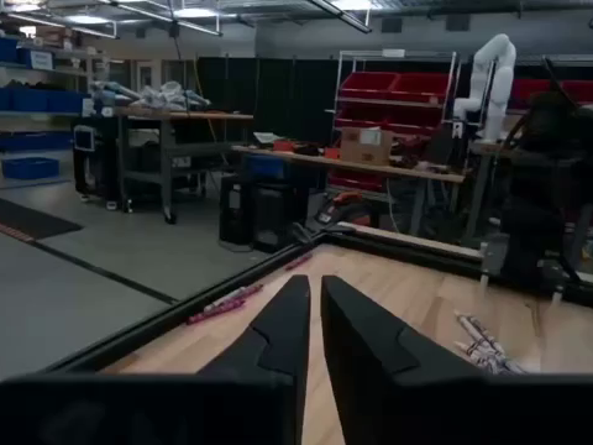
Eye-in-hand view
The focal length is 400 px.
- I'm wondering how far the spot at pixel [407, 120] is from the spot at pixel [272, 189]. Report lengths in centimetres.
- ~167.6 cm
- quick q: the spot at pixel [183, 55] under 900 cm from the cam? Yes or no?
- Yes
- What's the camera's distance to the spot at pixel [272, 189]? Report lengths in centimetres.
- ~309.3 cm
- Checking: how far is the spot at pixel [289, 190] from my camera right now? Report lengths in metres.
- ~3.145 m
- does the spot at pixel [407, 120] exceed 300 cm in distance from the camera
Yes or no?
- Yes
